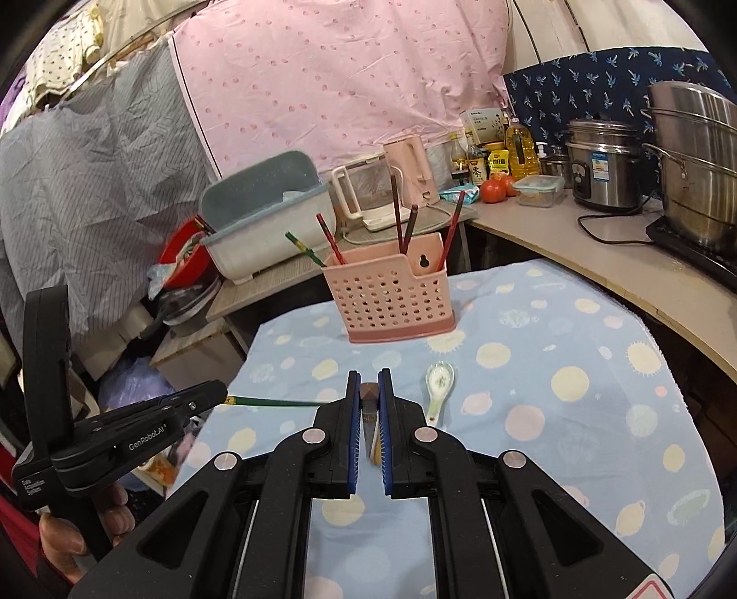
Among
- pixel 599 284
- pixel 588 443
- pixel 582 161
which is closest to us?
pixel 588 443

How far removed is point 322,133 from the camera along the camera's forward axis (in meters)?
0.87

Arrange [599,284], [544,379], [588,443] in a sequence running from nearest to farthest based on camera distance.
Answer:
[588,443]
[544,379]
[599,284]

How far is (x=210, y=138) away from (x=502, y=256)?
3.620ft

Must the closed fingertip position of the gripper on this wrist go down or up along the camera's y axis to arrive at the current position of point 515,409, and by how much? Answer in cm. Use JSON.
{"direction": "down", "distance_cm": 7.8}

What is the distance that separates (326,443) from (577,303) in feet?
1.58

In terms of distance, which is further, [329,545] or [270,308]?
[270,308]

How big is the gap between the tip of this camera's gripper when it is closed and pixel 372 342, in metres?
0.35

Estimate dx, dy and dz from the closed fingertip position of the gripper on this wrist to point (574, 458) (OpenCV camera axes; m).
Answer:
(0.205, 0.114, 0.077)

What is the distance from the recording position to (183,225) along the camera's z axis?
3.011ft

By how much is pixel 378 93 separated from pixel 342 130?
0.695ft

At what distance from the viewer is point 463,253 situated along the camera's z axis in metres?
0.85

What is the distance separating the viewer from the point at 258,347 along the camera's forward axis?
58.3cm

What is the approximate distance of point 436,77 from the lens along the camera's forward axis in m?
0.87

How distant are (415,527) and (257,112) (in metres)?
1.14

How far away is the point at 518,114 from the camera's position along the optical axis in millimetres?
954

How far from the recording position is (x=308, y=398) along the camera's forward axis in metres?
0.41

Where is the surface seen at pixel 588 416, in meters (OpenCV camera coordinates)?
(0.245, 0.119, 0.235)

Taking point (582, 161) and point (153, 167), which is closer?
point (582, 161)

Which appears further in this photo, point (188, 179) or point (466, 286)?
point (188, 179)

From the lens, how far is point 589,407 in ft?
0.80

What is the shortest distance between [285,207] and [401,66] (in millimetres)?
764

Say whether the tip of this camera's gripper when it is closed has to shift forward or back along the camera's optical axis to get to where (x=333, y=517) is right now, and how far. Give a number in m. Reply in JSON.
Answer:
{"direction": "forward", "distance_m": 0.112}

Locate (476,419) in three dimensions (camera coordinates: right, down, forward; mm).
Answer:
(121, 125, 297)

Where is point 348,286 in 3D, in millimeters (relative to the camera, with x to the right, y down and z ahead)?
(-34, -37, 438)

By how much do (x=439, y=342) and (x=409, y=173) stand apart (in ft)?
2.08

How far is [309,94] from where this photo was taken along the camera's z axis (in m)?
0.78
